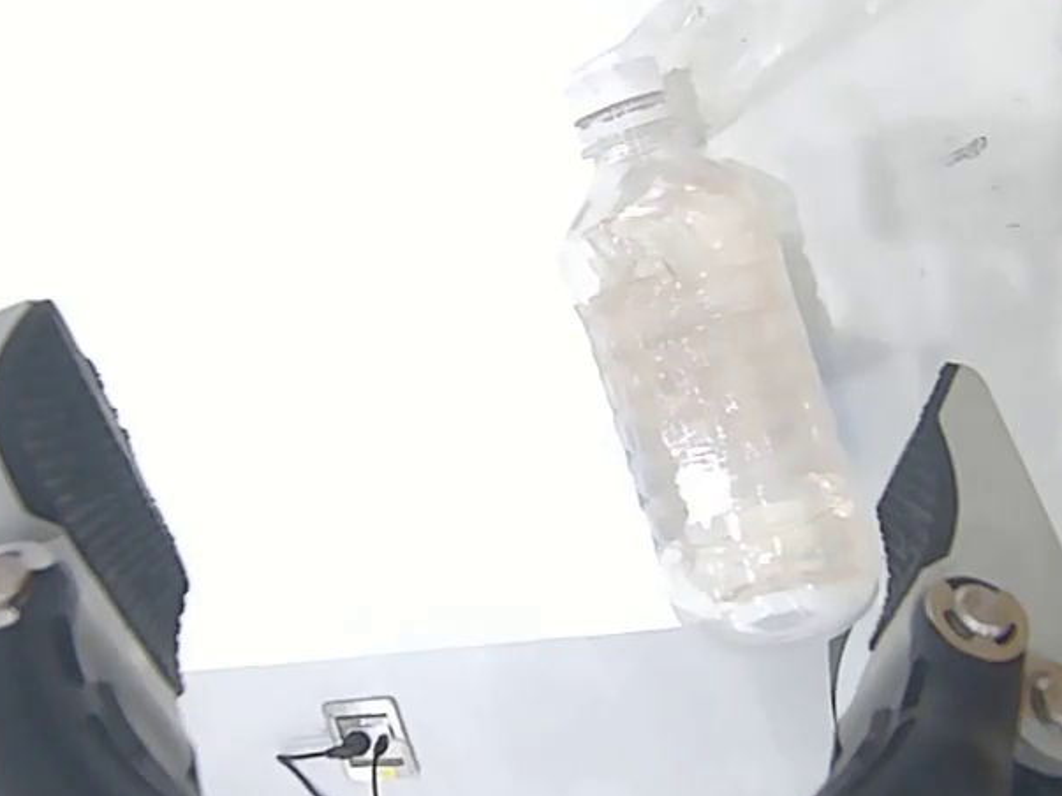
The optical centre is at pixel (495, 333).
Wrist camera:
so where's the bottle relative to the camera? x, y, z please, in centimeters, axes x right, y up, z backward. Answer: (7.7, -6.2, -26.0)
